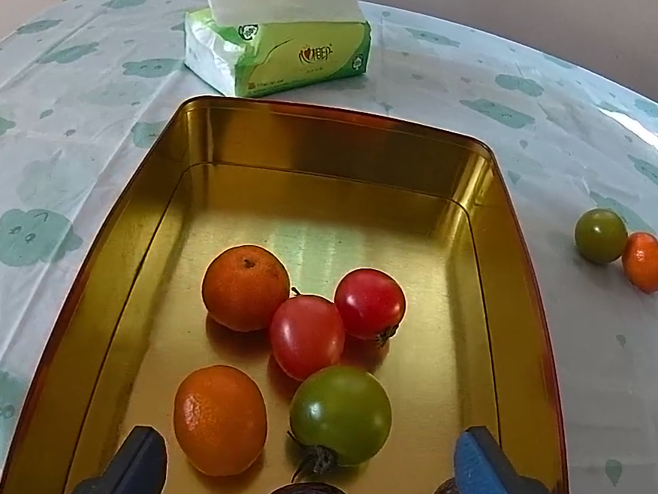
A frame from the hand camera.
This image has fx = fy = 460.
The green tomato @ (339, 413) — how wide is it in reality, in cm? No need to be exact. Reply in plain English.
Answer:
The green tomato @ (339, 413) is approximately 4 cm in width.
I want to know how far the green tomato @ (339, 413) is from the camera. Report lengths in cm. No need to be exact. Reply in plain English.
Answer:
From the lens, the green tomato @ (339, 413) is about 15 cm away.
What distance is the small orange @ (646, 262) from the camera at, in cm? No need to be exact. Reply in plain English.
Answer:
Seen from the camera, the small orange @ (646, 262) lies at a depth of 24 cm.
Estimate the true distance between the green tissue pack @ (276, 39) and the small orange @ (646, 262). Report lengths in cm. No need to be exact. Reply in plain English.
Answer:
The estimated distance from the small orange @ (646, 262) to the green tissue pack @ (276, 39) is 30 cm.
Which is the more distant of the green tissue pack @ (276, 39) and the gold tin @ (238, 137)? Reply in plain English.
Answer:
Given the green tissue pack @ (276, 39) and the gold tin @ (238, 137), the farther one from the lens is the green tissue pack.
